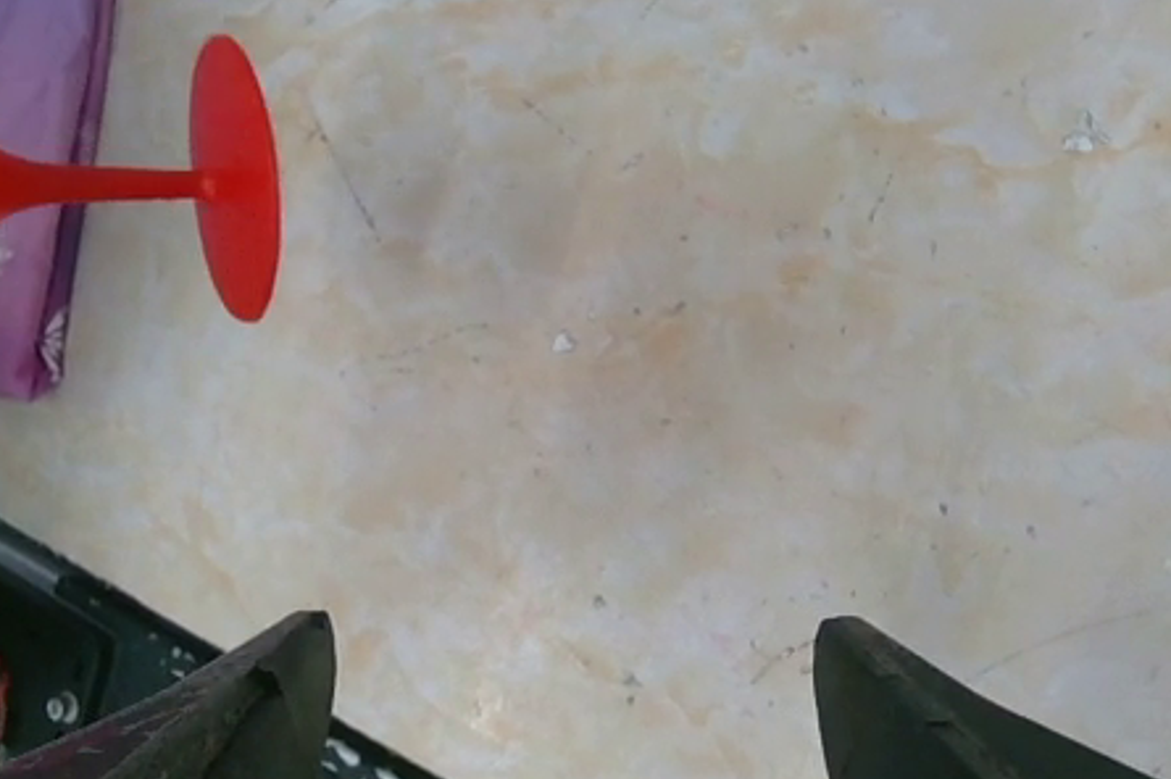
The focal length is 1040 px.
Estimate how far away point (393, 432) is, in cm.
38.9
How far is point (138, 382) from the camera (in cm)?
45.1
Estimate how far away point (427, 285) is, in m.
0.384
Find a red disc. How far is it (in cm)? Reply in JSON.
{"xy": [238, 169], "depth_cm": 26.1}
